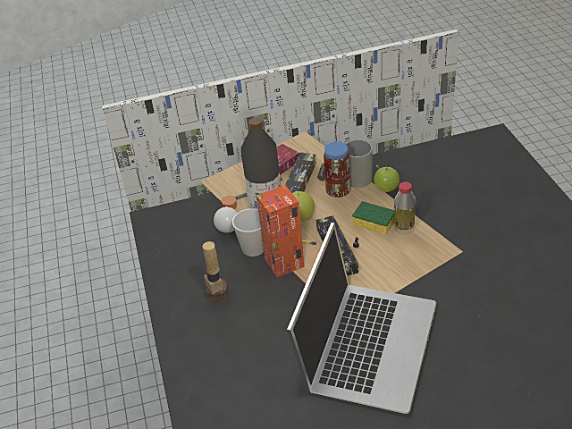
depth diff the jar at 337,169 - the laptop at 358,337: 31 cm
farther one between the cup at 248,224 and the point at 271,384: the cup at 248,224
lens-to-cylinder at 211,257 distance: 177 cm
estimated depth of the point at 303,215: 201 cm
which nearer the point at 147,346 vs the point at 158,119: the point at 158,119
